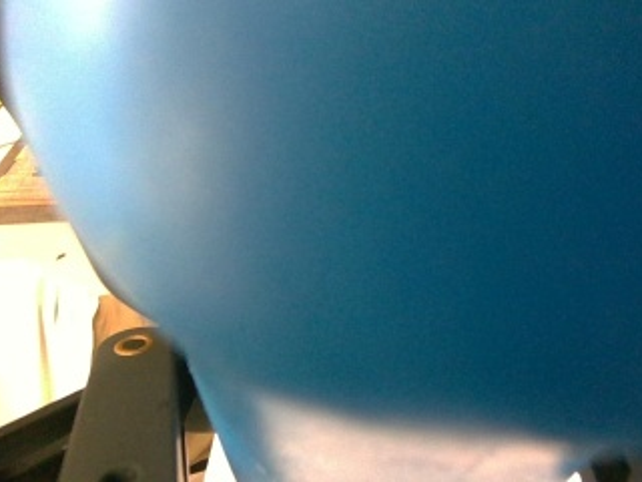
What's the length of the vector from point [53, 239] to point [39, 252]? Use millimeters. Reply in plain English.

In the real scene, point [53, 239] and point [39, 252] are separated by 52 mm, point to point.

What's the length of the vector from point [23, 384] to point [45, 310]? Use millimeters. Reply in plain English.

In the real scene, point [23, 384] and point [45, 310] are separated by 74 mm, point to point.

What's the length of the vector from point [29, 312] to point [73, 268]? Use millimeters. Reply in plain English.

In the real scene, point [29, 312] and point [73, 268] are separated by 985 mm, point to point.

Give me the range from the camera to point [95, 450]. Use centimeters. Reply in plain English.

From where the picture was taken, point [95, 450] is about 6.2 cm away.

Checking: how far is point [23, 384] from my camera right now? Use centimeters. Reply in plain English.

Point [23, 384] sits 33.4 cm from the camera.

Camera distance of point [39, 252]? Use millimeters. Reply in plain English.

From the lens, point [39, 252] is about 1307 mm away.

